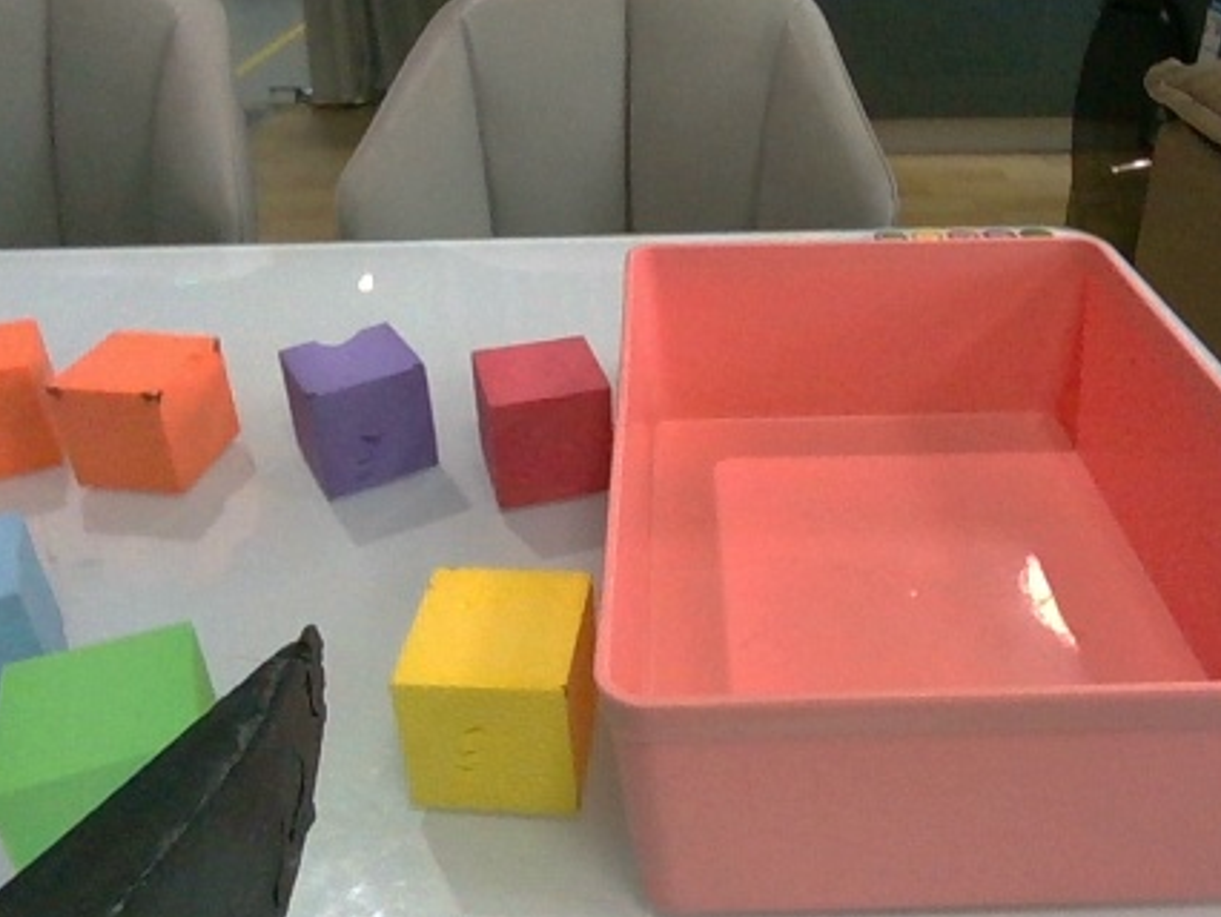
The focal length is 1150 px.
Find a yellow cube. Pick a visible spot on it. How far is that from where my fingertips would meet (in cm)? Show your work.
Where the fingertips would meet: at (747, 657), depth ≈ 10.0 cm
Yellow cube: at (494, 694), depth ≈ 37.6 cm
Ahead = object depth − fingertip depth = 37.6 − 10.0 = 27.6 cm
Right of the fingertips ≈ -6.2 cm
Down from the fingertips ≈ 7.4 cm
Total distance = √(ahead² + right² + down²) = √(27.6² + (-6.2)² + 7.4²) = 29.2 cm
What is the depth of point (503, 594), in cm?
41.3
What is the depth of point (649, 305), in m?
0.590
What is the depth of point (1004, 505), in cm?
56.5
